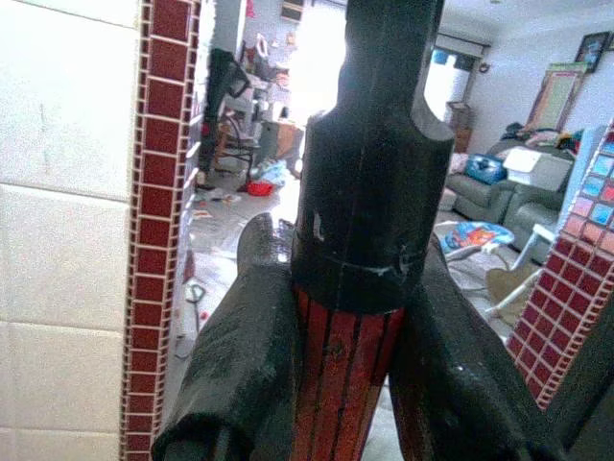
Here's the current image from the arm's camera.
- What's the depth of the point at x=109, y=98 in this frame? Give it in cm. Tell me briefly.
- The point at x=109, y=98 appears at a camera distance of 44.9 cm.
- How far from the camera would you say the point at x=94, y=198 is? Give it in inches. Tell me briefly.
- The depth of the point at x=94, y=198 is 19.4 in.
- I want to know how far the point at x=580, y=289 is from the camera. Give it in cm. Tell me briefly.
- From where the picture was taken, the point at x=580, y=289 is about 76.2 cm away.
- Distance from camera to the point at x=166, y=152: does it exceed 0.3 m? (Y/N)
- Y
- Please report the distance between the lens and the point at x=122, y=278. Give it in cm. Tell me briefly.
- The distance between the lens and the point at x=122, y=278 is 54.1 cm.
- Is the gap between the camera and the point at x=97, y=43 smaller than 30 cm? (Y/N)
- N
